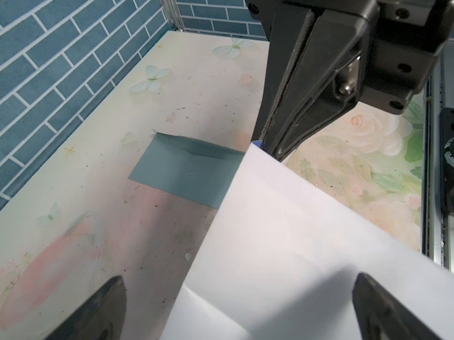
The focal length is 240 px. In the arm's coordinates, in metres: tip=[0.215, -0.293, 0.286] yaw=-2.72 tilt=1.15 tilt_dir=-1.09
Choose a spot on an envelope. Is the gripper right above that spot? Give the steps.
Envelope: pixel (189, 170)
Where the gripper would land: (238, 290)
Offset right in the image ≈ -0.126 m
Offset up in the image ≈ 0.240 m
Image right, in the arm's axes = (cos(yaw), sin(yaw)) = (cos(-2.72), sin(-2.72)) = (-0.912, -0.409)
Image up, in the arm's axes = (-sin(yaw), cos(yaw)) = (0.409, -0.912)
Move = offset right × image right + offset up × image up = -0.126 × (-0.912, -0.409) + 0.240 × (0.409, -0.912) = (0.213, -0.167) m
Target = tip + move = (0.215, -0.293) + (0.213, -0.167) = (0.428, -0.460) m
Distance to move = √(0.213² + (-0.167)²) = 0.271 m
Lined up (within 0.02 m)? 0.271 ≥ 0.02, so no
